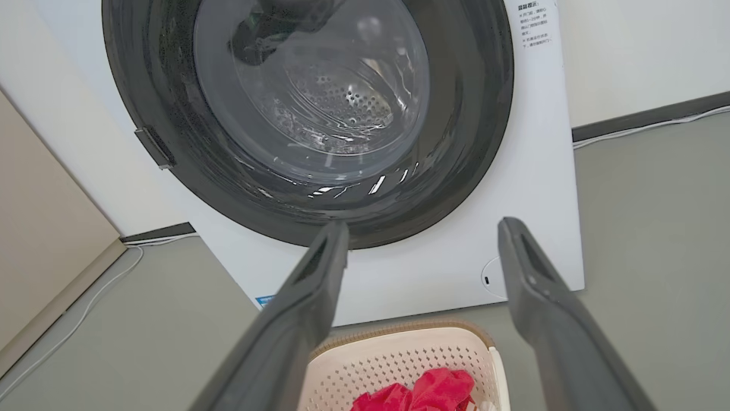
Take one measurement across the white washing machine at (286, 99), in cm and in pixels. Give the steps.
Actual size ~ 58.7 cm
Endpoints: (114, 116), (563, 73)
Size in the image = sqrt((563 - 114)**2 + (116 - 73)**2) = 451 px
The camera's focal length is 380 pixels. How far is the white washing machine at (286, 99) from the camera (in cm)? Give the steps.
Distance = focal length * actual size / size in the image = 380 * 58.7 / 451 = 49.5 cm
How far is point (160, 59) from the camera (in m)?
0.456
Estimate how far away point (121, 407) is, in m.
0.744
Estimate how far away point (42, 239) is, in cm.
107.1
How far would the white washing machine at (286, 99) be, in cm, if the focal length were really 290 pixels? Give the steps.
Distance = focal length * actual size / size in the image = 290 * 58.7 / 451 = 37.7 cm
